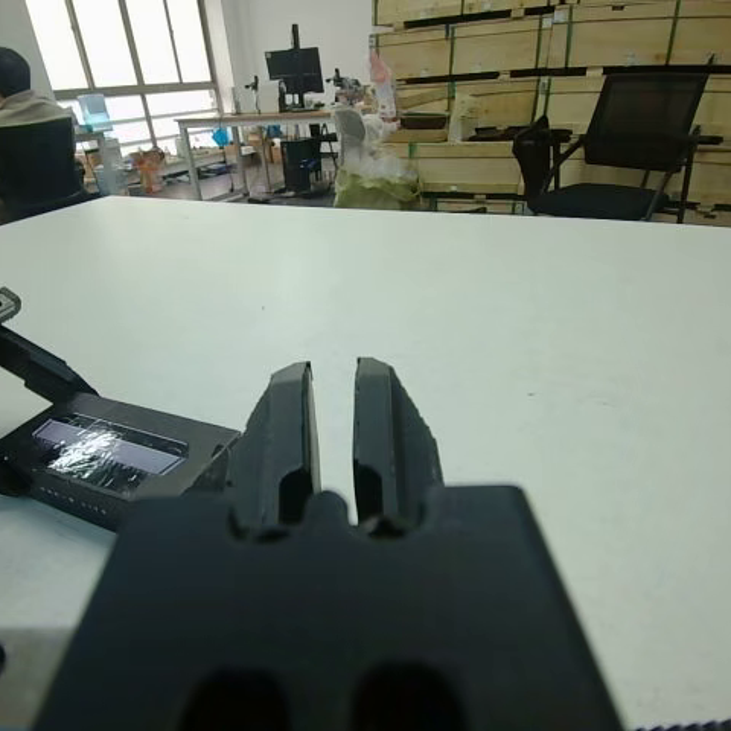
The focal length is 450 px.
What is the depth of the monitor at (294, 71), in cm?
326.7
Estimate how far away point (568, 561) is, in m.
0.171
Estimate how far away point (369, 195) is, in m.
2.365
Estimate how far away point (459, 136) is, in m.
2.328
